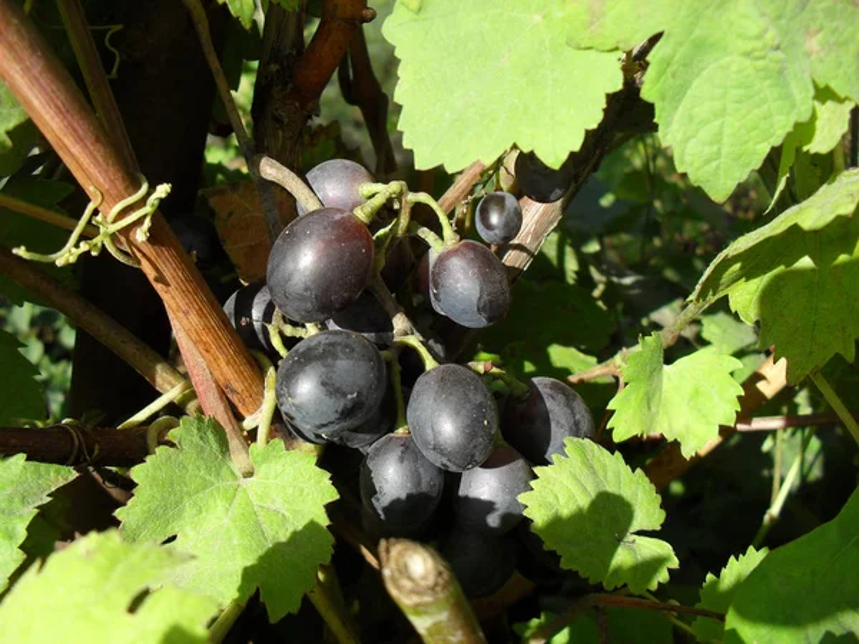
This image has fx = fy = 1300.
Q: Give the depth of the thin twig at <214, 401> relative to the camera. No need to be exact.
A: 24 cm
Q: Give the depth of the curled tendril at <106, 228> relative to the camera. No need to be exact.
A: 22 cm
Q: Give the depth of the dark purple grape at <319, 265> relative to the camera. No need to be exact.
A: 22 cm
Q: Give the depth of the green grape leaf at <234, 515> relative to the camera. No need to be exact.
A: 23 cm
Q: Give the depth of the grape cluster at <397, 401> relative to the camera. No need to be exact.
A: 24 cm
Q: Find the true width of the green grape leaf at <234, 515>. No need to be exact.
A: 4 cm
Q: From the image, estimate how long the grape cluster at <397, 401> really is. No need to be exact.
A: 8 cm
